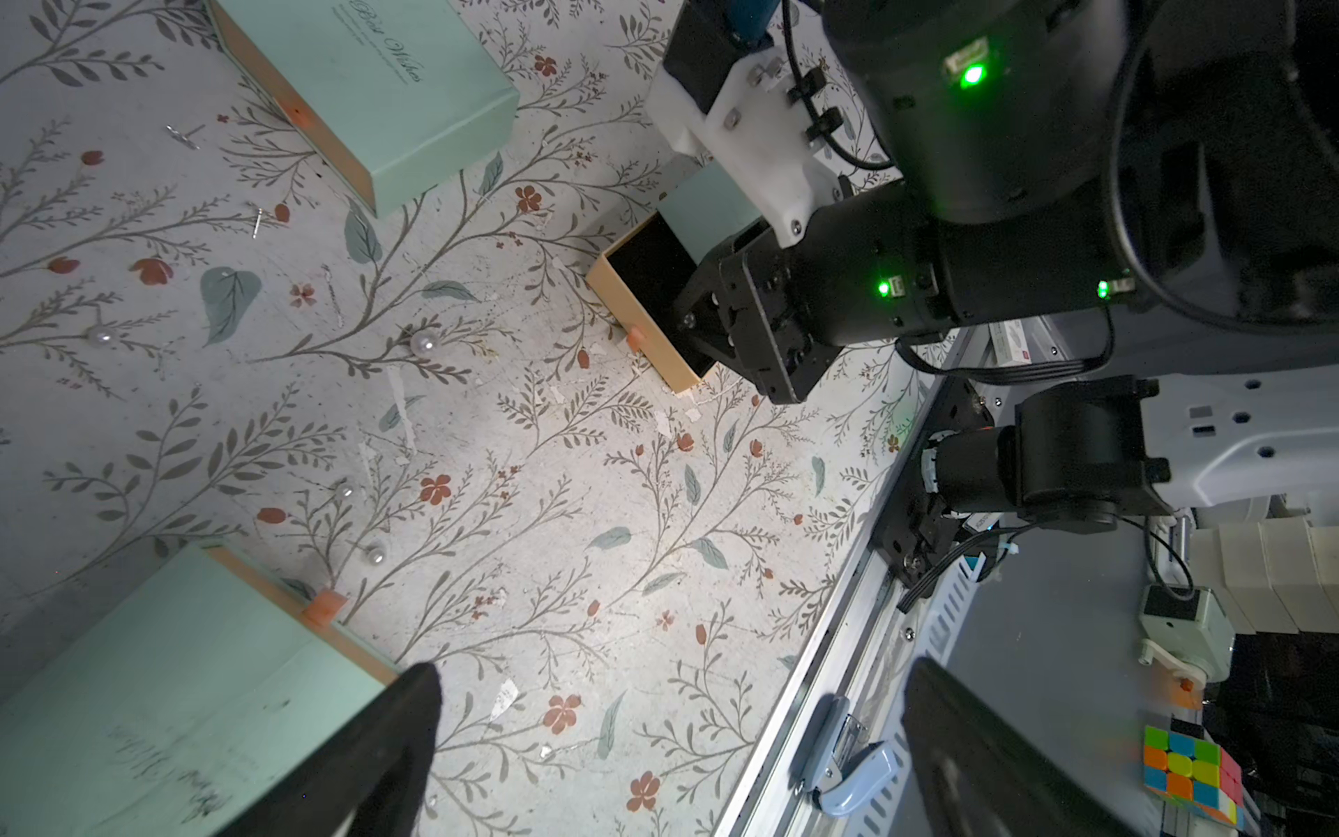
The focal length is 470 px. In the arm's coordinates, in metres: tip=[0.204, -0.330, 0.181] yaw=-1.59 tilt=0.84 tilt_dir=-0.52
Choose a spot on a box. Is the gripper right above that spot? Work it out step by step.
Box: pixel (379, 74)
Where the gripper would land: (514, 602)
Offset right in the picture: about -0.084 m
Offset up in the picture: about 0.219 m
Picture right, in the arm's axes = (cos(yaw), sin(yaw)) = (cos(-1.59), sin(-1.59)) = (-0.019, -1.000)
Picture up, in the arm's axes = (-sin(yaw), cos(yaw)) = (1.000, -0.019)
Move = offset right * picture right + offset up * picture up = -0.084 * (-0.019, -1.000) + 0.219 * (1.000, -0.019) = (0.221, 0.080) m
Goal = tip + move = (0.204, -0.330) + (0.221, 0.080) = (0.425, -0.250) m
Length of the move = sqrt(0.221^2 + 0.080^2) = 0.235 m
Lined up (within 0.02 m)? 0.235 >= 0.02, so no
